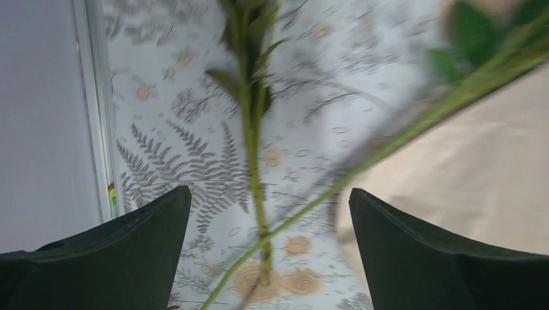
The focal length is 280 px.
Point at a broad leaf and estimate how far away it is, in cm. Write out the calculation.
Position in the image: (220, 75)
Opposite edges: (213, 69), (239, 93)
Size in the image = sqrt((239 - 213)^2 + (93 - 69)^2) = 35 px
Real size ≈ 2.5 cm
Distance = focal length * real size / size in the image = 280 * 2.5 / 35 = 20.0 cm
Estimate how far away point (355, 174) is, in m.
0.20
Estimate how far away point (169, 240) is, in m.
0.12
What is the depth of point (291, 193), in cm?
22.4
